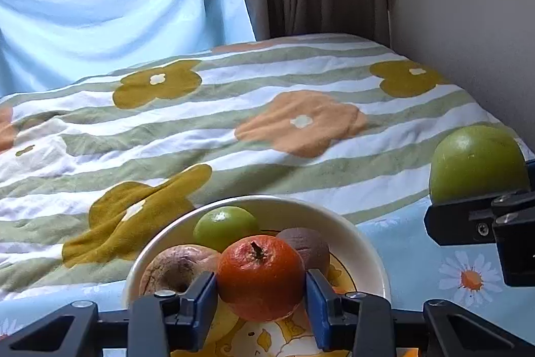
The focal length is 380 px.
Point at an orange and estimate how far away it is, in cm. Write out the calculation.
Position in the image: (260, 272)
Edge pixels: (260, 235), (260, 321)
Size in pixels = 321 − 235 = 86 px
Real size ≈ 3.4 cm
Depth = focal length × real size / size in pixels = 380 × 3.4 / 86 = 15.0 cm
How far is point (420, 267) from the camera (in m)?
0.309
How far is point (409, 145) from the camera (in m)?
0.725
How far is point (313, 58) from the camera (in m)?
1.083
